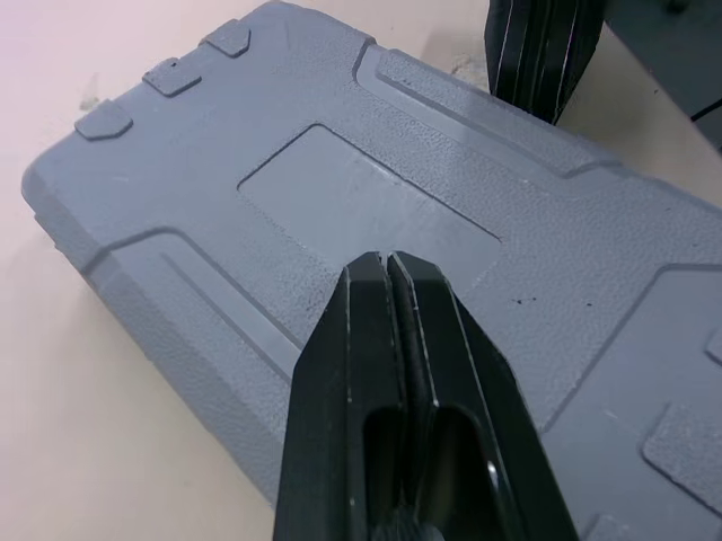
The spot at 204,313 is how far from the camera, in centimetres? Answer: 10.1 cm.
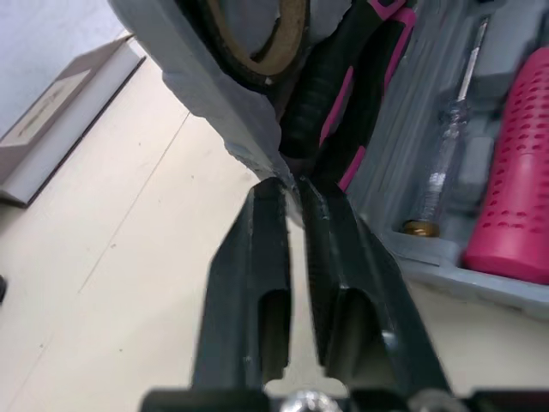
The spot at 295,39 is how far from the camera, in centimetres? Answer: 8.9 cm.
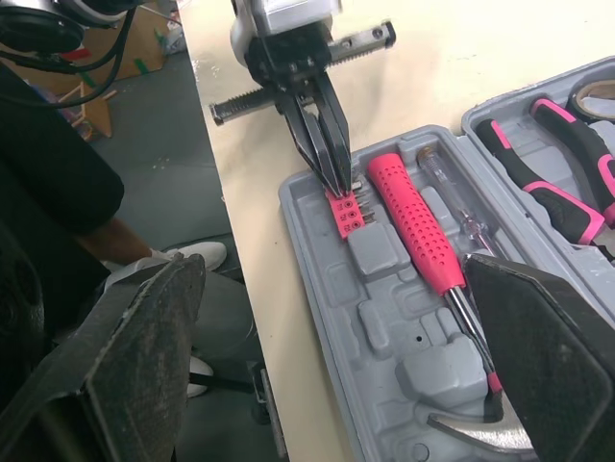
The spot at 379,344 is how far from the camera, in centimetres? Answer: 19.2 cm.
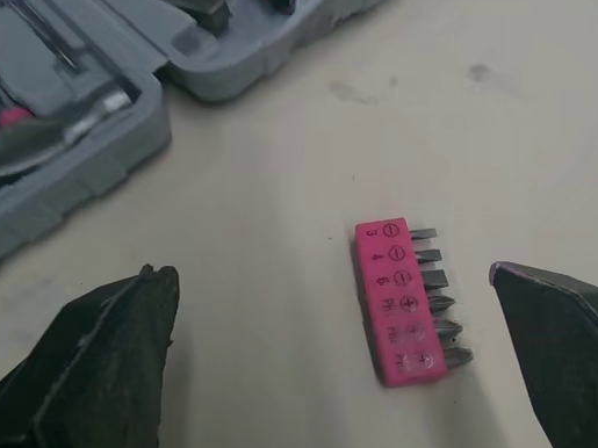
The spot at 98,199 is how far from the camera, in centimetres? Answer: 16.4 cm.
